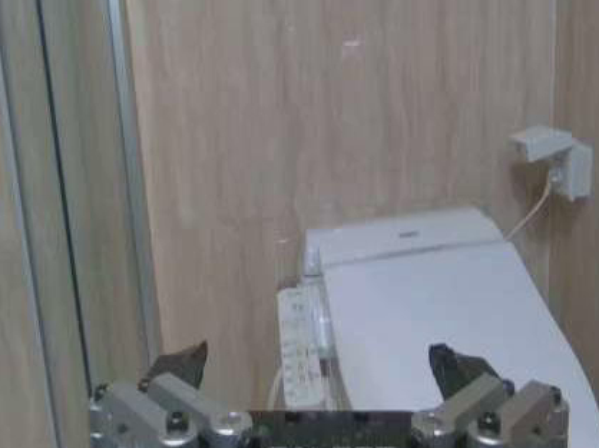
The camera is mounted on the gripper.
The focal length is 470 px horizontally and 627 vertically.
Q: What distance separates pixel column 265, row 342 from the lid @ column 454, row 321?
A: Approx. 0.568 meters.
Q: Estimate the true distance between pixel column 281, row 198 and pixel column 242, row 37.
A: Approx. 0.310 meters.
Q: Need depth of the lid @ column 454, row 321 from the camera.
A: Approx. 0.796 meters.
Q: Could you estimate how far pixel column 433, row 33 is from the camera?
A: Approx. 1.144 meters.
